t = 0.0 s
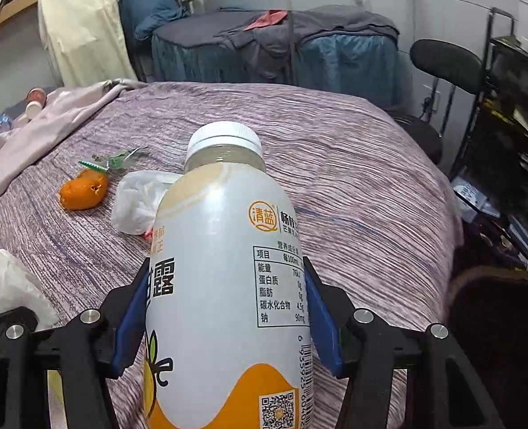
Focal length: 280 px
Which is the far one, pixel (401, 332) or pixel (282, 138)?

Pixel (282, 138)

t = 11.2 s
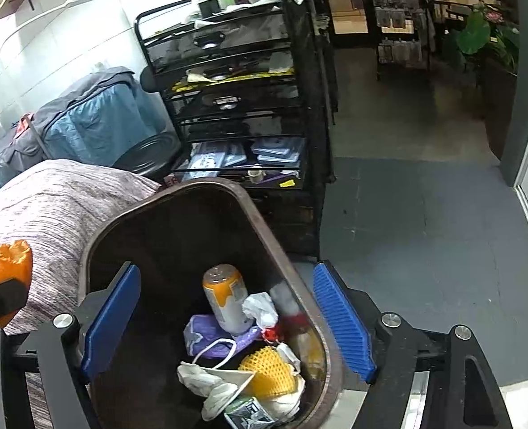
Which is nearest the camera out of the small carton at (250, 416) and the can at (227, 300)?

The small carton

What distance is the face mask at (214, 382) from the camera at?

335 millimeters

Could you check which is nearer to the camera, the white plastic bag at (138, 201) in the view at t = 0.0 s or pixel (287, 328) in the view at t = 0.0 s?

Pixel (287, 328) in the view at t = 0.0 s

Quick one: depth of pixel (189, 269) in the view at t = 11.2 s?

407 millimeters

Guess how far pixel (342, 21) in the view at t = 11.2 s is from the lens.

3102 millimeters

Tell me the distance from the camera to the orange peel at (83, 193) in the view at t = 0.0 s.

254 millimeters

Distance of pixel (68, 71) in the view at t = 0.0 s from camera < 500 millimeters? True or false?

False

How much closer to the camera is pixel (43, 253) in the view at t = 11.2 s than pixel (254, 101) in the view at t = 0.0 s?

127 millimeters

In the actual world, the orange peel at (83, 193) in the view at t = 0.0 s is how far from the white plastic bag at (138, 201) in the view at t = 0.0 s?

78 millimeters

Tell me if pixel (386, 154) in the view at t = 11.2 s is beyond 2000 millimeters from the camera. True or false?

False

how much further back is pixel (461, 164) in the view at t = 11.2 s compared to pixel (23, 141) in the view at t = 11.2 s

517 millimeters

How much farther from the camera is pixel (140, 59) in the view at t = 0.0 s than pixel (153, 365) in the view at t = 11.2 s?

1400 millimeters

